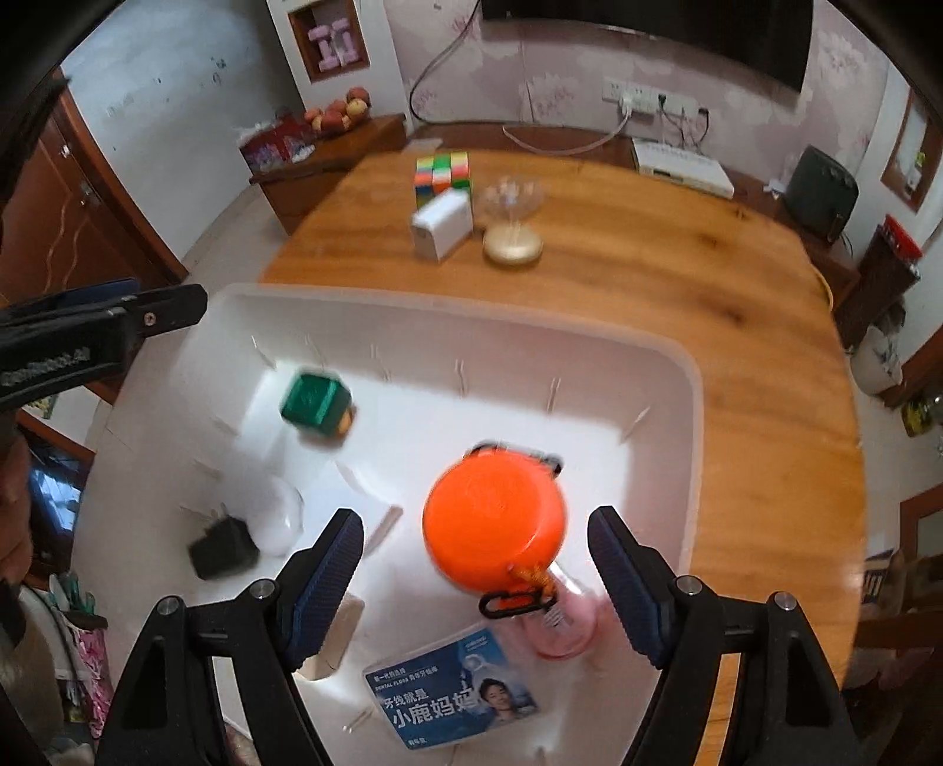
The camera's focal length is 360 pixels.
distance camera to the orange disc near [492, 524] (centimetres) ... 16.3
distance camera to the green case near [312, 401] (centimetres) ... 20.8
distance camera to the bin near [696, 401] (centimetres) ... 13.7
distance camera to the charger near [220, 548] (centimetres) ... 19.0
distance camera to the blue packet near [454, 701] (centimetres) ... 13.3
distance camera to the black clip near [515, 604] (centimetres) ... 15.0
